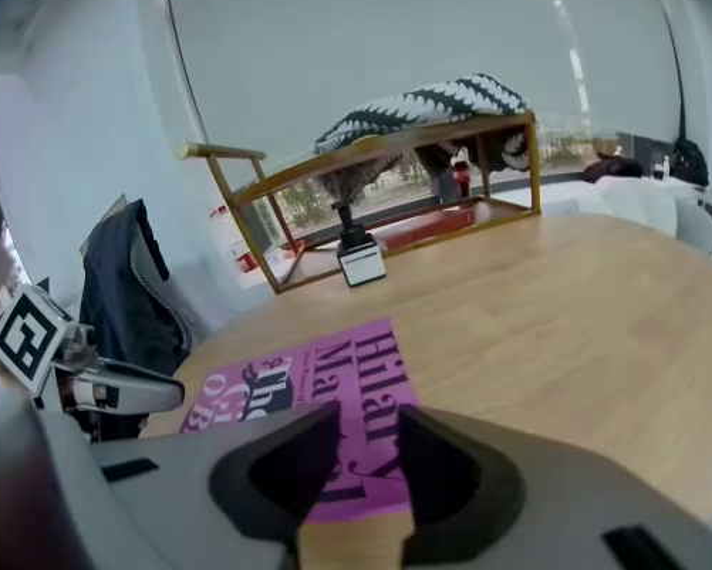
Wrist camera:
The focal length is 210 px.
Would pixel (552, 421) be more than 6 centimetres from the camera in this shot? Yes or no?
Yes.
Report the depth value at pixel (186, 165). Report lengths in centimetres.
62.6 centimetres.
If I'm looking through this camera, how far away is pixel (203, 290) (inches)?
33.3 inches.
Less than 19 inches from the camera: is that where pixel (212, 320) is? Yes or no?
No.
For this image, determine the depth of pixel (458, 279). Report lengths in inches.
11.5 inches.
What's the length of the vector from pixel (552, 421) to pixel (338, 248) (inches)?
13.7 inches.
